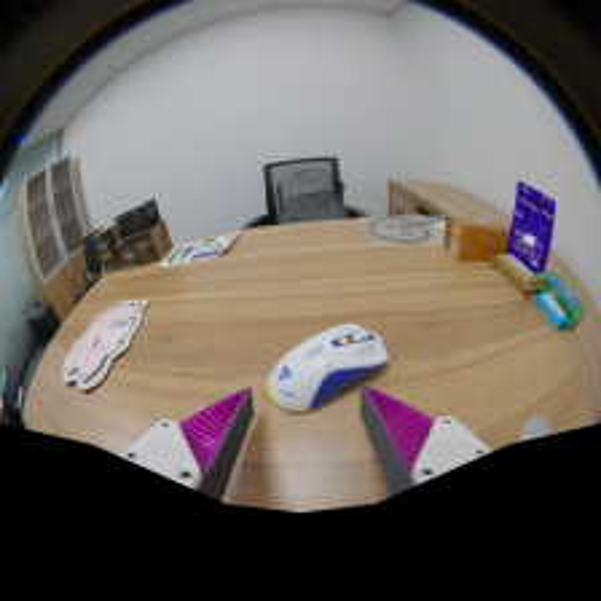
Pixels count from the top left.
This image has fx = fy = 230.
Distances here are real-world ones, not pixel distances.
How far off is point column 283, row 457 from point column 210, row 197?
Between point column 210, row 197 and point column 283, row 457, the distance is 183.3 centimeters.
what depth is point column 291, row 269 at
The z-distance from the camera to point column 291, row 269 is 40.9 centimeters.
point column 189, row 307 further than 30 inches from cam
Nope.
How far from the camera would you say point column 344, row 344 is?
Point column 344, row 344 is at a depth of 21.5 centimeters.
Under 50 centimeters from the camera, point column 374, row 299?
Yep.
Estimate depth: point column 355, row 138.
Point column 355, row 138 sits 128.9 centimeters from the camera.
